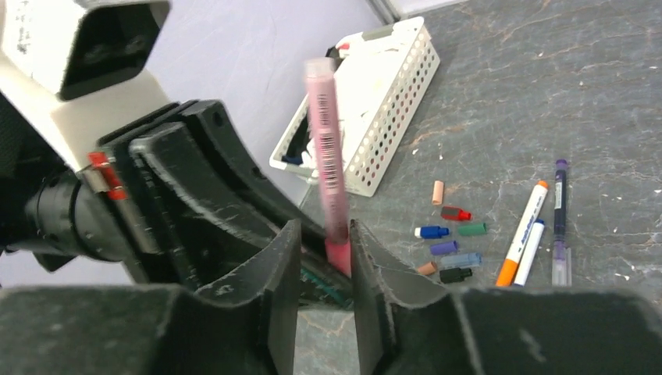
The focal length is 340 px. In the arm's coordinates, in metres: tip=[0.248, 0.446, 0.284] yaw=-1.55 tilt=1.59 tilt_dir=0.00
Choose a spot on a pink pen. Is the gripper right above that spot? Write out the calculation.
Pink pen: at (320, 82)
Going straight down, the gripper lands at: (329, 229)
Gap right in the picture ≈ 0.036 m, ignoring height (the point only appears left of the landing spot because of the viewpoint)
Gap up in the picture ≈ 0.019 m
Picture right, in the arm's axes = (cos(yaw), sin(yaw)) = (cos(-1.55), sin(-1.55)) = (0.021, -1.000)
Picture up, in the arm's axes = (-sin(yaw), cos(yaw)) = (1.000, 0.021)
Move = gap right × picture right + gap up × picture up = 0.036 × (0.021, -1.000) + 0.019 × (1.000, 0.021) = (0.020, -0.036) m
New position = tip + move = (0.248, 0.446) + (0.020, -0.036) = (0.268, 0.410) m
Distance to move = √(0.020² + (-0.036)²) = 0.041 m
Lined up (within 0.02 m)? 0.041 ≥ 0.02, so no
